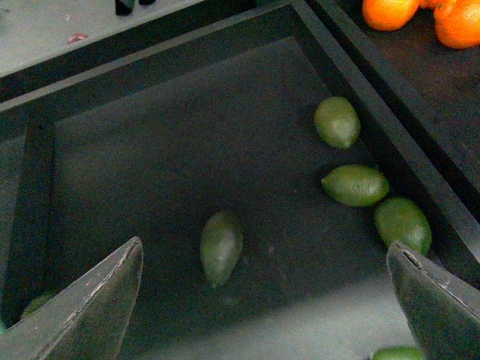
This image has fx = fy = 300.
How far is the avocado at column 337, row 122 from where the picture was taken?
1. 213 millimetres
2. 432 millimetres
2

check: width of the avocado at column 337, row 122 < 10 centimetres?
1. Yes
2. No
1

